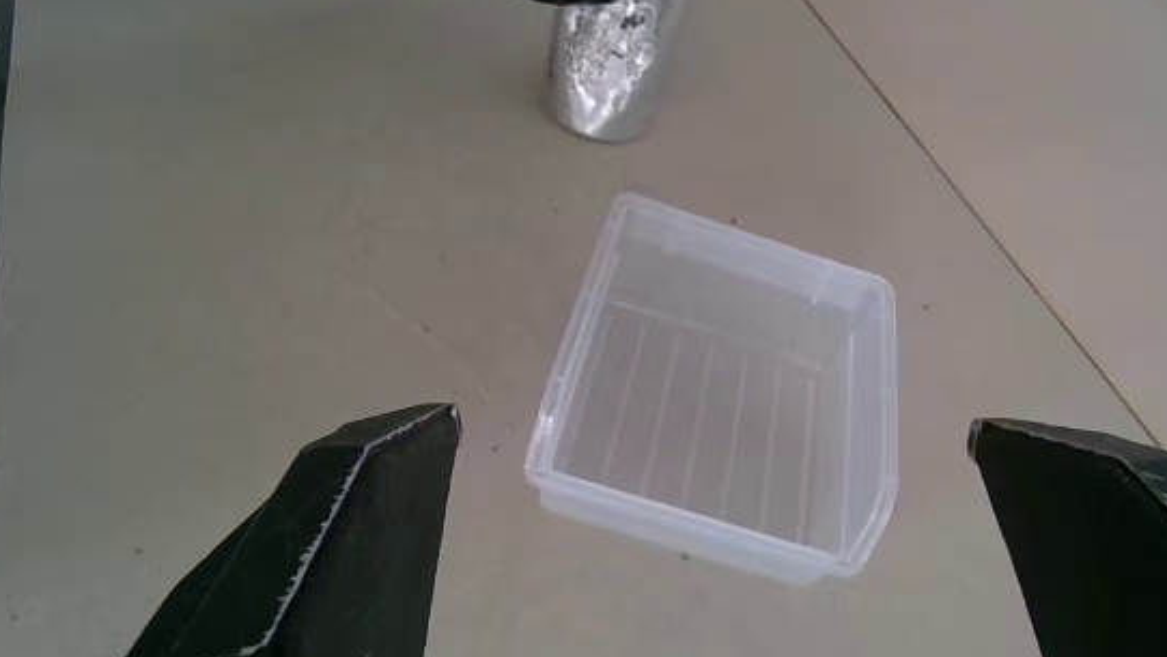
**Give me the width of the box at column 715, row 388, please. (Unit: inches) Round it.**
Looks like 5in.

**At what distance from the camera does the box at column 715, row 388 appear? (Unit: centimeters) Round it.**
Around 31cm.

